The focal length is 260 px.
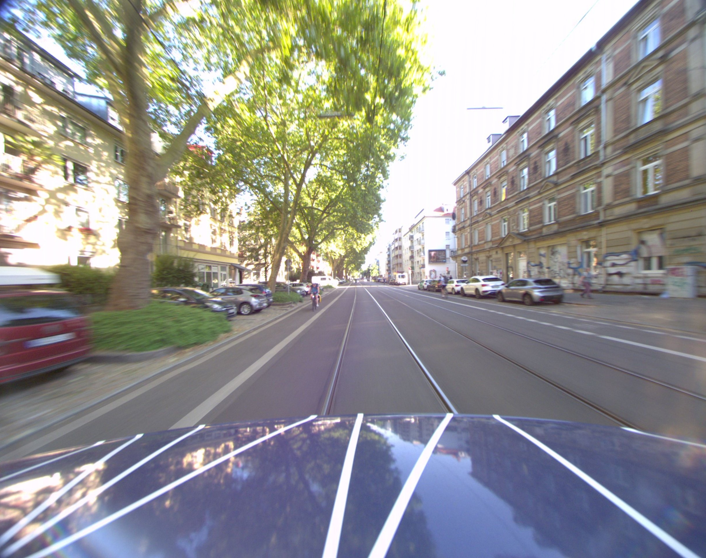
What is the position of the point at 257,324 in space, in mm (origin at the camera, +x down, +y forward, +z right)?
(1943, 11334, -4047)

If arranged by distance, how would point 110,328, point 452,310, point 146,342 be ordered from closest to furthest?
point 146,342
point 110,328
point 452,310

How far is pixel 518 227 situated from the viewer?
2411cm

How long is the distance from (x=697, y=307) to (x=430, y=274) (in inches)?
1790

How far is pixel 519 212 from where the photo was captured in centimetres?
2368

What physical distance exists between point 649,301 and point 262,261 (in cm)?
5169

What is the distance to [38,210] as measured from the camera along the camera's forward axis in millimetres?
14679

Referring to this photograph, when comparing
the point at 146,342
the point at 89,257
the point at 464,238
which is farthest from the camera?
the point at 464,238

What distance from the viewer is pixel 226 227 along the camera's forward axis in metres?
35.4

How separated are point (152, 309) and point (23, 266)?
513 inches

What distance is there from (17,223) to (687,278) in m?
32.0

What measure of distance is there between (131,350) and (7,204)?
603 inches

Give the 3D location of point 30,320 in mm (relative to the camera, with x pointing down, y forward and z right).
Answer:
(753, 4982, -5870)

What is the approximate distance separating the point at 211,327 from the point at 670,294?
63.4 feet

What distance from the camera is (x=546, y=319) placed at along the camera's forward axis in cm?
988

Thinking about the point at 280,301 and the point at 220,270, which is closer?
the point at 280,301

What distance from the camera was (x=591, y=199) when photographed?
16766 mm

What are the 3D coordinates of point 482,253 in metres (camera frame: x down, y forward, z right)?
(-2.99, 31.16, 15.50)

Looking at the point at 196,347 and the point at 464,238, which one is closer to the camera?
the point at 196,347

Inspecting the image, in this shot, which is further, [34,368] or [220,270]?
[220,270]

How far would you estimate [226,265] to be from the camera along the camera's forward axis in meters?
35.1

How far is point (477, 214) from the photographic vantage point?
3179 cm

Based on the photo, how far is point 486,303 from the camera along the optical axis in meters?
16.9
